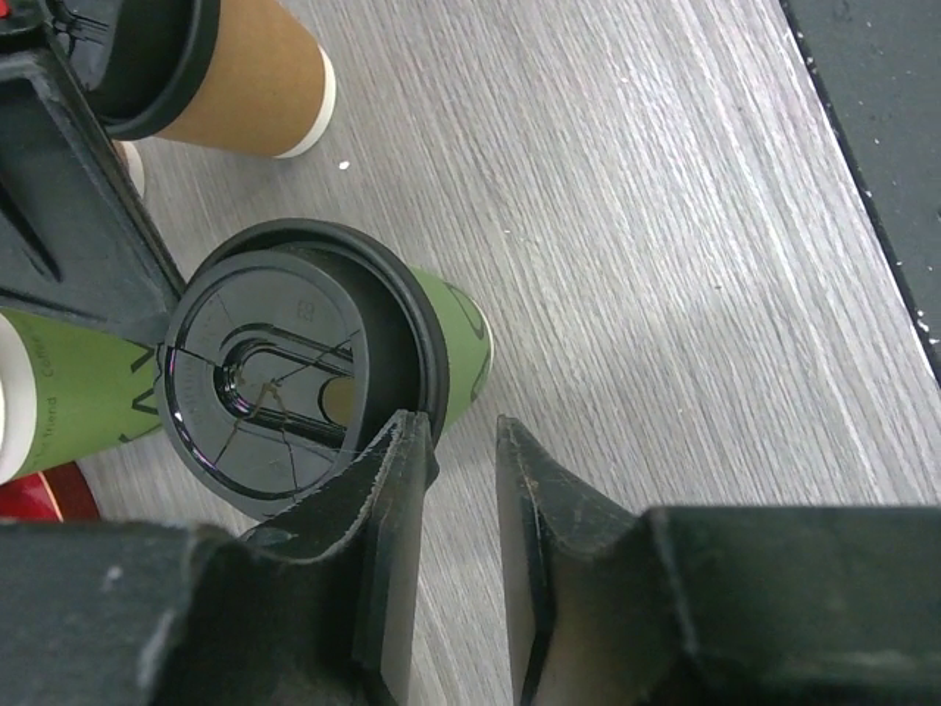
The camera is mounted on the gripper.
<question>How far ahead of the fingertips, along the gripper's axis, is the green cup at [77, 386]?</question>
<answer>0.072 metres</answer>
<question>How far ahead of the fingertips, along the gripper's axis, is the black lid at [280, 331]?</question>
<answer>0.019 metres</answer>
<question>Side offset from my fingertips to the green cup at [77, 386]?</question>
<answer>0.171 metres to the left</answer>
